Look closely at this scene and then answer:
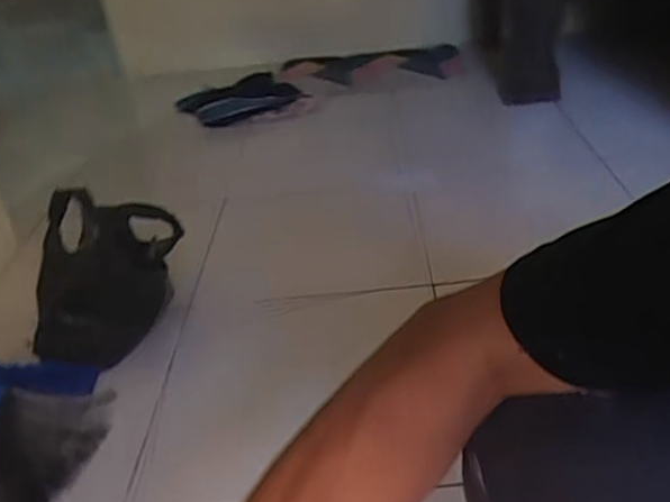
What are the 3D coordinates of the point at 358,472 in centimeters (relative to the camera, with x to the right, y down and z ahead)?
(1.1, 10.3, 31.5)

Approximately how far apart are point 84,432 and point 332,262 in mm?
653

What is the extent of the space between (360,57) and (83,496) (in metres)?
1.30

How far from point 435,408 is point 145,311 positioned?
754mm

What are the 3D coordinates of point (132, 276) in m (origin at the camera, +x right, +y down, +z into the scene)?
(-0.283, 0.036, 0.967)

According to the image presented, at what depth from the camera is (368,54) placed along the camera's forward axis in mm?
1787

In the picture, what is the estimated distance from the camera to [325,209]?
4.287 feet

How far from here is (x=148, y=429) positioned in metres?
0.90

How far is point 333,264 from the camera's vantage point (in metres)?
1.42

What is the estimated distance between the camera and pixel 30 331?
40.94 inches

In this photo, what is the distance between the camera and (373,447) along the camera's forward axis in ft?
1.04

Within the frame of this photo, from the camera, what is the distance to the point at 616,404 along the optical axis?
1.040ft

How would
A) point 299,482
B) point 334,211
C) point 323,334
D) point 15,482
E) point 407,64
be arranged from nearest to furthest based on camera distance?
point 299,482, point 15,482, point 323,334, point 334,211, point 407,64

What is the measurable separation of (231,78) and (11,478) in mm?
1382

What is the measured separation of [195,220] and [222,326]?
0.36m

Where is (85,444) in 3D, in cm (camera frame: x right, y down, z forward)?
(-30.7, 23.9, 85.7)

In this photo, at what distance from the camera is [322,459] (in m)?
0.32

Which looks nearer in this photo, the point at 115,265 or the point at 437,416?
the point at 437,416

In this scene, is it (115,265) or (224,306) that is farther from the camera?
(224,306)

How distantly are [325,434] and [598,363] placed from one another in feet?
0.44

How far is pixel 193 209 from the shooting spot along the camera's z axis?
4.404ft

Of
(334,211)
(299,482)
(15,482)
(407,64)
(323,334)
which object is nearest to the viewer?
(299,482)

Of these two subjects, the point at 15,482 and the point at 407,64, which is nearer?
the point at 15,482
